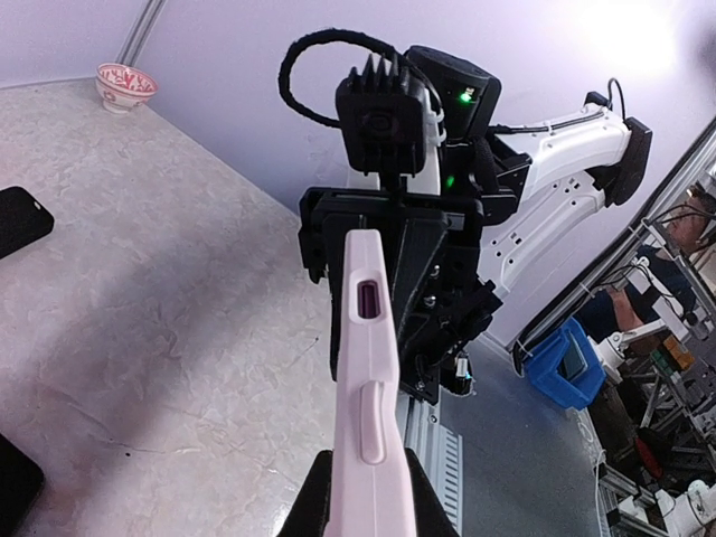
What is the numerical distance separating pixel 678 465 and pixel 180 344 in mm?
3436

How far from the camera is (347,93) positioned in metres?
0.14

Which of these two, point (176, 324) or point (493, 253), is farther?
point (493, 253)

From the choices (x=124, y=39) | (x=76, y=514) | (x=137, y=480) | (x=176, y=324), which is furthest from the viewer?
(x=124, y=39)

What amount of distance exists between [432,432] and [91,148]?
1.905ft

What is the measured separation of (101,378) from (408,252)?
25.1 centimetres

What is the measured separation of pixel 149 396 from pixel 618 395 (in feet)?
13.91

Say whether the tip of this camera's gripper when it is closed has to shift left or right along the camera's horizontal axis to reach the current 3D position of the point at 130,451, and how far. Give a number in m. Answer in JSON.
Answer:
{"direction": "left", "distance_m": 0.164}

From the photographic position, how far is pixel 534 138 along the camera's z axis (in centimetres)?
33.3

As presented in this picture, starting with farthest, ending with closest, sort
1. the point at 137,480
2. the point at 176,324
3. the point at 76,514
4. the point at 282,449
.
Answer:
the point at 176,324
the point at 282,449
the point at 137,480
the point at 76,514

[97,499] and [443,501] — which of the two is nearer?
[97,499]

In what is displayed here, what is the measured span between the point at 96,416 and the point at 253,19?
678 millimetres

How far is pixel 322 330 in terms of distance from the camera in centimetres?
47.7

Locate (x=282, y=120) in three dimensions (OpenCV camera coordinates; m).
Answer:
(-0.139, -0.270, 0.674)

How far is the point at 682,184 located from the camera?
1.828ft

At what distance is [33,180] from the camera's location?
12.97 inches

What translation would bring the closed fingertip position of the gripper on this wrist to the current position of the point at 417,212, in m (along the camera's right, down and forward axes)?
(0.028, -0.079, 0.100)

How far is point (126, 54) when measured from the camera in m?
0.64

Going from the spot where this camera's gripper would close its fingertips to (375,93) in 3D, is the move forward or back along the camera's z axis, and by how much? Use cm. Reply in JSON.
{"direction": "forward", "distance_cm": 4.4}

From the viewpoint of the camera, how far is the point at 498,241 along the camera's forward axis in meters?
0.49

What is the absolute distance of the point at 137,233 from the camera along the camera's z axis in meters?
0.39

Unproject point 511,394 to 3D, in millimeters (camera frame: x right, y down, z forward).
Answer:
(268, 220, 638)

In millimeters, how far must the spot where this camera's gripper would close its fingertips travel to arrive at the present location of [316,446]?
273

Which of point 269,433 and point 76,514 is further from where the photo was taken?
point 269,433

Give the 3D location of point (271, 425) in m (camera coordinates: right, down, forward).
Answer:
(-0.078, 0.139, 0.327)

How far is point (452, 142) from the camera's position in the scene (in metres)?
0.25

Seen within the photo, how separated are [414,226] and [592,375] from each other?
76.8 cm
